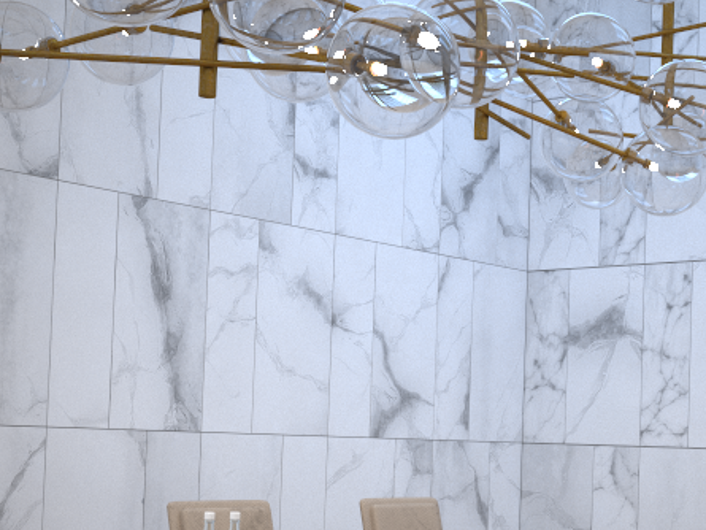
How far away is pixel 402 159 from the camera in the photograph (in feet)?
30.5

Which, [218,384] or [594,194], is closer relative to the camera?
[594,194]

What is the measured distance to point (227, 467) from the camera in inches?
317

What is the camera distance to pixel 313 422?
8.56 meters

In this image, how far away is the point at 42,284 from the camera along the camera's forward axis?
7.25 metres

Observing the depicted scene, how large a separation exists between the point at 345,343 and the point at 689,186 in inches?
185

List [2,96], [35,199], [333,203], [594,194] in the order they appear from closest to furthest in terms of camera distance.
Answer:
[2,96] < [594,194] < [35,199] < [333,203]

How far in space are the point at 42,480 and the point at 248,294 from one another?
170 centimetres

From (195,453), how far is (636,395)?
3.22m

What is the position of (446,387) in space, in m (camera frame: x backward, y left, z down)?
(-9.49, -0.63, 0.83)

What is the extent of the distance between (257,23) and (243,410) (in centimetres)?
552

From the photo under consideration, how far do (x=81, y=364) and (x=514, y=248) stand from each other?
380 centimetres

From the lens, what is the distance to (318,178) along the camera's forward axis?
8.72m

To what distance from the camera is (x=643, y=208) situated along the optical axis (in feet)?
14.4

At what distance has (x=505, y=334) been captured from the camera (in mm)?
9999

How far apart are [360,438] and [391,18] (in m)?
6.15

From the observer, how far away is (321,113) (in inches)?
345

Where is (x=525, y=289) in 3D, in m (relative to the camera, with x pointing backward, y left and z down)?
(-10.20, -1.26, 0.18)

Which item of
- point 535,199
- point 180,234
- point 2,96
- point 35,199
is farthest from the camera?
point 535,199

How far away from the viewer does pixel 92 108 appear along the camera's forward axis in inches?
297

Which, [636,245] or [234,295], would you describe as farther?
[636,245]

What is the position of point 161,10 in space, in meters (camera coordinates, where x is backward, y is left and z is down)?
(-2.75, 0.36, -0.48)

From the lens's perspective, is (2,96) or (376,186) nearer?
(2,96)
